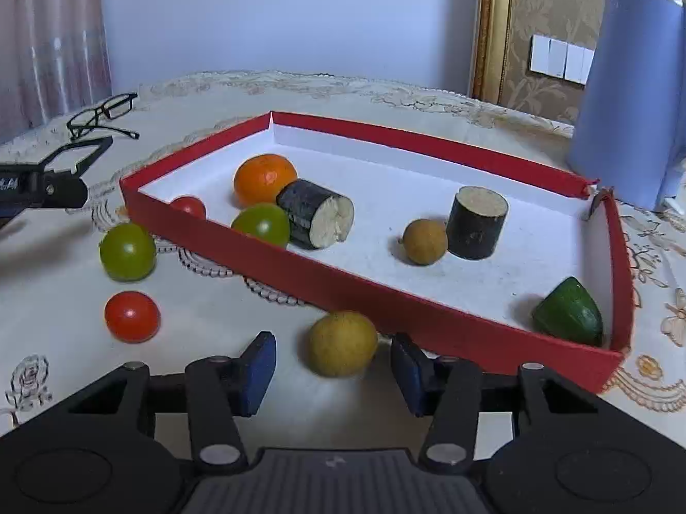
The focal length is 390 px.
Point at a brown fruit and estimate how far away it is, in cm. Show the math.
Pixel: (425, 237)
Endpoints: (402, 242), (447, 242)
Size in the image = 447 − 402 = 45 px
Actual size ≈ 2.6 cm
Distance = focal length × actual size ÷ size in the image = 390 × 2.6 ÷ 45 = 22.5 cm
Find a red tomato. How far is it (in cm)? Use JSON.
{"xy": [130, 313], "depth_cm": 16.1}
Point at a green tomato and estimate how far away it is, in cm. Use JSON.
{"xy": [127, 248], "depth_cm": 19.6}
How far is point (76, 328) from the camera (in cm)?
17.5
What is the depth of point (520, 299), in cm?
19.9
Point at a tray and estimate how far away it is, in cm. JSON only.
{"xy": [388, 192], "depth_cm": 29.4}
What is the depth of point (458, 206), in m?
0.217
